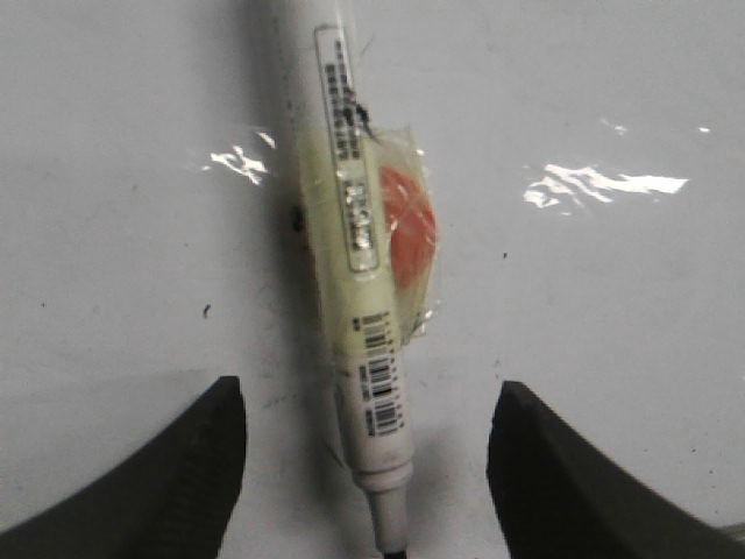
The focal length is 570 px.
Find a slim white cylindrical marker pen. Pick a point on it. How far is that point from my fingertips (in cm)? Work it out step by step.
Where the fingertips would meet: pixel (371, 419), depth: about 11.6 cm
Slim white cylindrical marker pen: pixel (338, 165), depth: about 10.9 cm
Forward = object depth - fingertip depth = 10.9 - 11.6 = -0.7 cm
Right of the fingertips: about -0.6 cm
Down from the fingertips: about -5.0 cm
Distance = sqrt(forward^2 + right^2 + down^2) = sqrt((-0.7)^2 + (-0.6)^2 + (-5.0)^2) = 5.1 cm
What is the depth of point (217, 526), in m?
0.08
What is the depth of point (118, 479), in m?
0.08
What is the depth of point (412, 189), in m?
0.13
